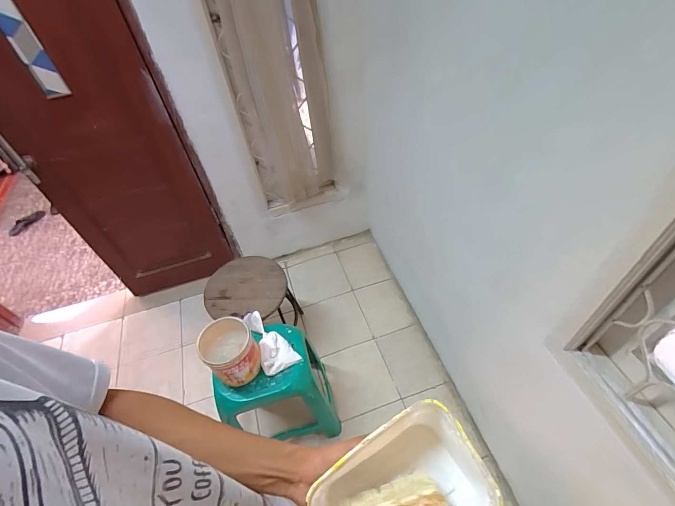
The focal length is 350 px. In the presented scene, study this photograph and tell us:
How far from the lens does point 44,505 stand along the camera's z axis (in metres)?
0.207

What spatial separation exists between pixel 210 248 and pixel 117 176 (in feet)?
1.749

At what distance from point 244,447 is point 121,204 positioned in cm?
158.9

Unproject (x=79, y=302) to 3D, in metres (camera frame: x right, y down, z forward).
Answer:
(-1.512, 0.291, 2.057)

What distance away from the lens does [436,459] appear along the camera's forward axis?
39.1 cm

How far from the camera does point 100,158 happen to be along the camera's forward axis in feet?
4.901

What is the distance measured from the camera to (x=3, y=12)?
1.120 metres

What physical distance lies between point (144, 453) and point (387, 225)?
5.690 feet

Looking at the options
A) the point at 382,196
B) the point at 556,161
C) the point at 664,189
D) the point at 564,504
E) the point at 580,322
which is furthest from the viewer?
the point at 382,196

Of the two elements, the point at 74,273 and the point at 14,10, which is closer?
the point at 14,10

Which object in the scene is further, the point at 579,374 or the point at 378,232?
the point at 378,232

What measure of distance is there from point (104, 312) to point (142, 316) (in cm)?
31.5

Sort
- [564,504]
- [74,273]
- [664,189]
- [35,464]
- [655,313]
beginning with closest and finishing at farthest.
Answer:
[35,464] < [664,189] < [655,313] < [564,504] < [74,273]

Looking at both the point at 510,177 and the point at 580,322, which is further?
the point at 510,177

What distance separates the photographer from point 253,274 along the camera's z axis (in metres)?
1.409

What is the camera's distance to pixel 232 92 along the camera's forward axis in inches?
56.00

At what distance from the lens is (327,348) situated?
165.3 centimetres

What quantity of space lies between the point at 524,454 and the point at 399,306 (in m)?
0.779

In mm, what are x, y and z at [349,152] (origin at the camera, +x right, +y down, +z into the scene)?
(58, -481, 1686)

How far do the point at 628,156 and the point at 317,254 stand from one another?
1.420 m

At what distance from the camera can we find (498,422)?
1.325m

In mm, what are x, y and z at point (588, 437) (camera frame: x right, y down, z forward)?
(797, 588, 1117)

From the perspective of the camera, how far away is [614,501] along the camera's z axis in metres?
1.021
